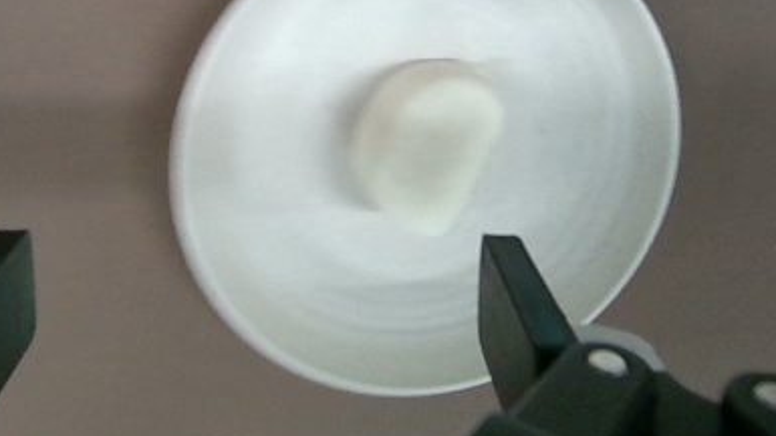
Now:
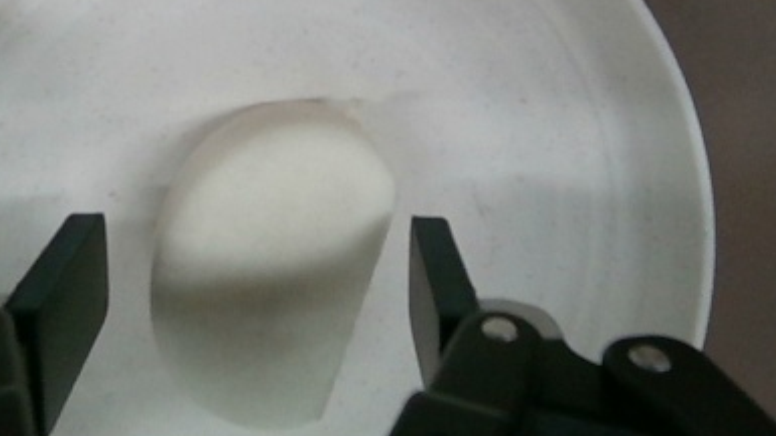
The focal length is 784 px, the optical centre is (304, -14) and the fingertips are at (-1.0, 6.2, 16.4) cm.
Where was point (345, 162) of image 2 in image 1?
[475, 99]
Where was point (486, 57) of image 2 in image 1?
[553, 41]
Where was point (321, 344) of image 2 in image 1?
[456, 194]
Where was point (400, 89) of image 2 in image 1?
[500, 56]
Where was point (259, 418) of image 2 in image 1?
[421, 226]
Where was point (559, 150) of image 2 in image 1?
[591, 98]
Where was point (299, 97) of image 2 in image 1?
[442, 57]
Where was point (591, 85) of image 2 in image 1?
[615, 62]
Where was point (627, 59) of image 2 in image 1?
[639, 50]
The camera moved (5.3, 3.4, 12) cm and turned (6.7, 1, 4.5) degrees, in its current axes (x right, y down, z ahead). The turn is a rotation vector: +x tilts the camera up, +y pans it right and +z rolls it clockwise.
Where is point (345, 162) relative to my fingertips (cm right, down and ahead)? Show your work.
In image 1: (475, 99)
Lens distortion: small
Without the rotation = (475, 99) rotated by (-6.7, -1, -4.5) degrees = (477, 180)
Disparity in x = 477 - 345 = 132 px
Pixels from centre = 477 - 304 = 173 px
Depth = (focal length * move right - pixels from centre * move ahead) / disparity = (784 * 5.3 - 173 * 12) / 132 = (4155.2 - 2076) / 132 = 2079.2 / 132 = 15.8 cm
Right of the camera = (x - centre x) * depth / focal length = (345 - 304) * 15.8 / 784 = 0.8 cm
Down from the camera = (y - centre y) * depth / focal length = (162 - (-14)) * 15.8 / 784 = 3.5 cm
From the fingertips = (right, down, depth) - fingertips = (0.8, 3.5, 15.8) - (-1.0, 6.2, 16.4) = (1.8, -2.7, -0.6) cm
Is that point where the fingertips would close? no
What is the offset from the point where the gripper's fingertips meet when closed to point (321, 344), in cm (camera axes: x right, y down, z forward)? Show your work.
In image 1: (456, 194)
Lens distortion: small
Without the rotation = (456, 194) rotated by (-6.7, -1, -4.5) degrees = (467, 282)
Disparity in x = 467 - 321 = 146 px
Pixels from centre = 467 - 304 = 163 px
Depth = (focal length * move right - pixels from centre * move ahead) / disparity = (784 * 5.3 - 163 * 12) / 146 = (4155.2 - 1956) / 146 = 2199.2 / 146 = 15.1 cm
Right of the camera = (x - centre x) * depth / focal length = (321 - 304) * 15.1 / 784 = 0.3 cm
Down from the camera = (y - centre y) * depth / focal length = (344 - (-14)) * 15.1 / 784 = 6.9 cm
From the fingertips = (right, down, depth) - fingertips = (0.3, 6.9, 15.1) - (-1.0, 6.2, 16.4) = (1.3, 0.7, -1.3) cm
Is that point where the fingertips would close? yes
